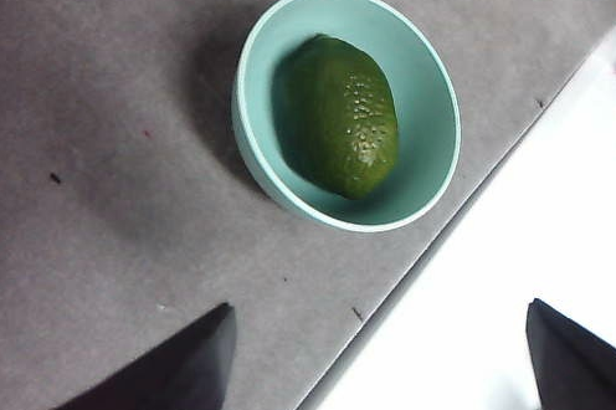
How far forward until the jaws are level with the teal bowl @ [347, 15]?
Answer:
About 19.9 cm, forward only.
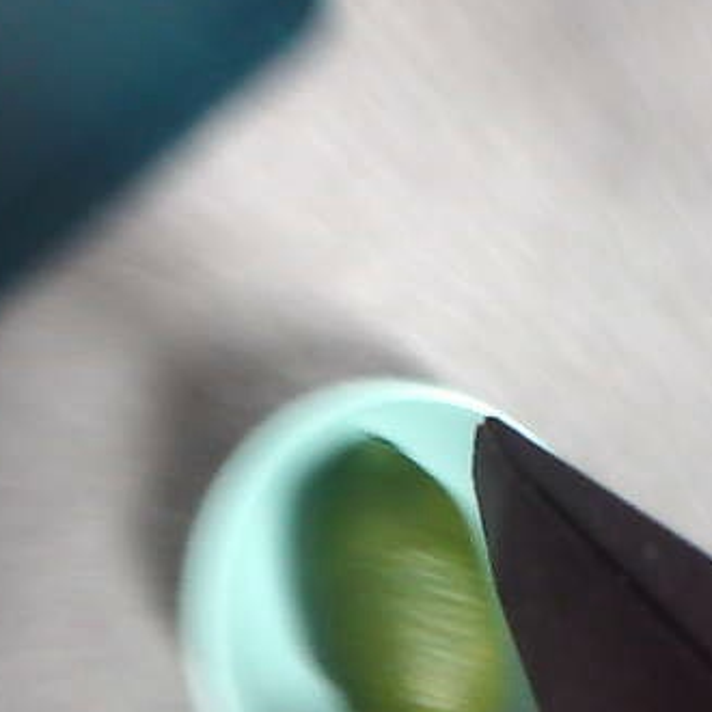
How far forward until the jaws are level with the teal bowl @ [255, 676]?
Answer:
About 12.5 cm, forward only.
